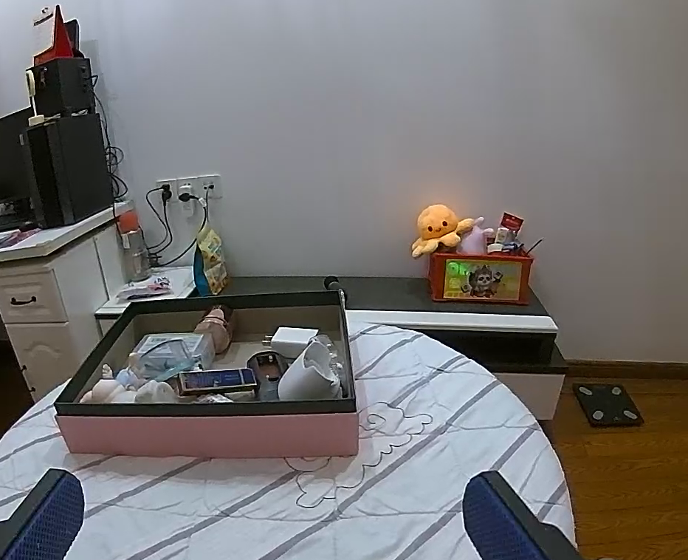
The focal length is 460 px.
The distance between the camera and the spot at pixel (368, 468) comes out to 1.2 feet.
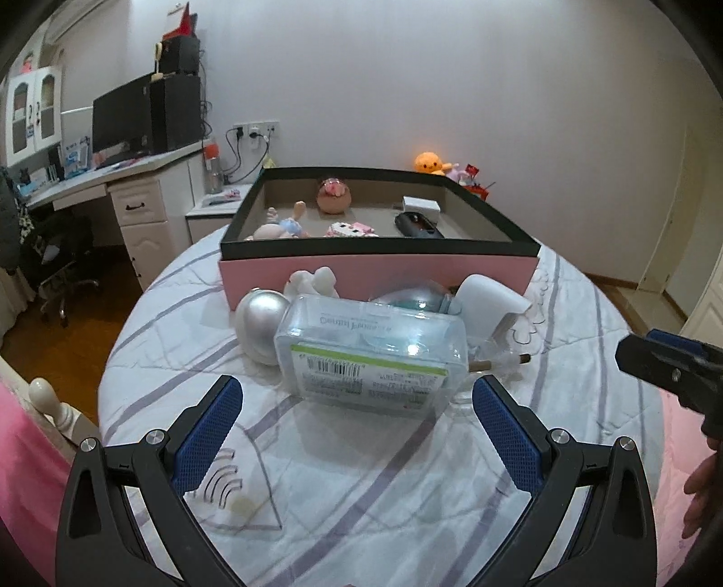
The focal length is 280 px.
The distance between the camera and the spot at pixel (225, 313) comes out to 0.7 feet.
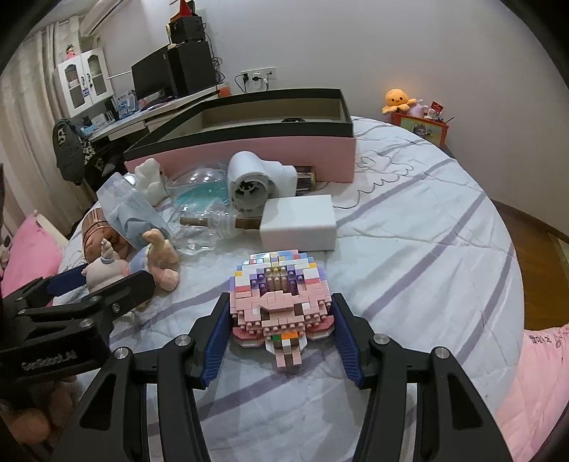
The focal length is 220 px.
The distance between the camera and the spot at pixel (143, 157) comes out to 0.7 feet.
